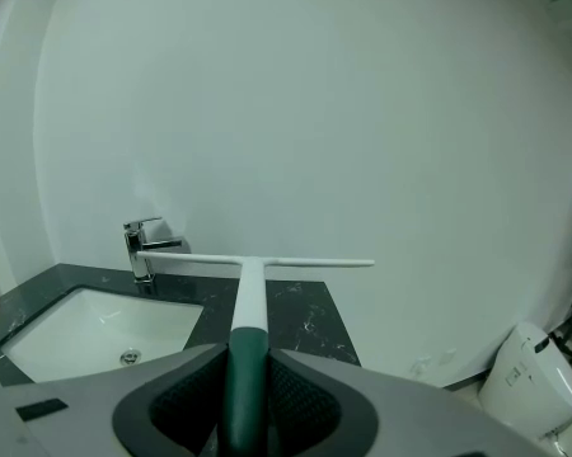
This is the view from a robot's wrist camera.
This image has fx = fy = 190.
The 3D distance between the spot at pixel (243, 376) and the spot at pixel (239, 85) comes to 20.2 inches.
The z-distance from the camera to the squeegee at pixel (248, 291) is 5.1 inches.
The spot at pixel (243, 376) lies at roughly 3.2 inches from the camera.
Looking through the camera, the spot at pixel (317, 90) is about 15.7 inches away.
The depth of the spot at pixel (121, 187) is 16.1 inches.
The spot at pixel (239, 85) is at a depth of 15.1 inches.
